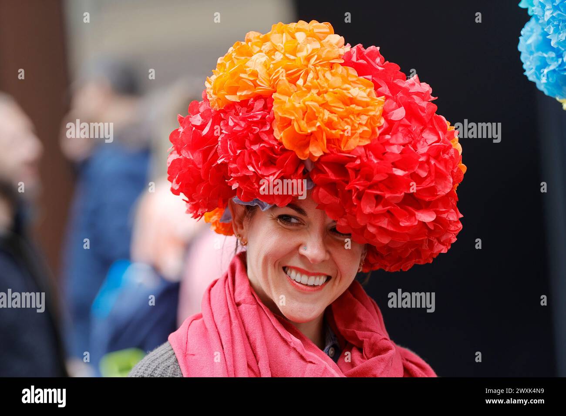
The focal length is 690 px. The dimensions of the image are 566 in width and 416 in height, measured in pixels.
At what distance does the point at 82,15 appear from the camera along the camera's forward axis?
4.36 meters

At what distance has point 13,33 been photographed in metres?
4.38

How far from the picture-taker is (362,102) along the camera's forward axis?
1726mm

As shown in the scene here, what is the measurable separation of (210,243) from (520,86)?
1590 millimetres

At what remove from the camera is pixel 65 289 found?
426 centimetres

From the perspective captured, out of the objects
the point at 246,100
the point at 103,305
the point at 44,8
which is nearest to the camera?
the point at 246,100

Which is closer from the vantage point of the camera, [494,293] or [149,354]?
[149,354]

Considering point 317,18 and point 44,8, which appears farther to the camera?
point 44,8

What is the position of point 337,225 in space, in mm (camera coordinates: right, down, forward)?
(140, 46, 1788)

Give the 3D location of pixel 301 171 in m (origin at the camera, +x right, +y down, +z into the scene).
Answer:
(0.05, -0.09, 1.74)

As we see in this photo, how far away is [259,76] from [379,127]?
33cm

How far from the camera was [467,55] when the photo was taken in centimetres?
309

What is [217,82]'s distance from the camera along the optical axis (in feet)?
5.94

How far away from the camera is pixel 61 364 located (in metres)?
2.89

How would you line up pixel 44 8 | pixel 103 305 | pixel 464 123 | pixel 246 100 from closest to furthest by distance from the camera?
pixel 246 100
pixel 464 123
pixel 103 305
pixel 44 8

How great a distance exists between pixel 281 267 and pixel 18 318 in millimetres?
1448

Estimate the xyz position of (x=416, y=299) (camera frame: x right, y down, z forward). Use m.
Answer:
(0.65, 0.45, 3.38)

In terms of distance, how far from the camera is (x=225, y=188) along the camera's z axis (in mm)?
1919

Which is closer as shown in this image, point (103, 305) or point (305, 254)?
point (305, 254)

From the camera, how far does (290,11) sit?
10.9 ft

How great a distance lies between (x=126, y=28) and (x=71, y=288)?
163 cm

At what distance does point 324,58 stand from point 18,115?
2848 mm

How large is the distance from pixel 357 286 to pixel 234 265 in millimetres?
393
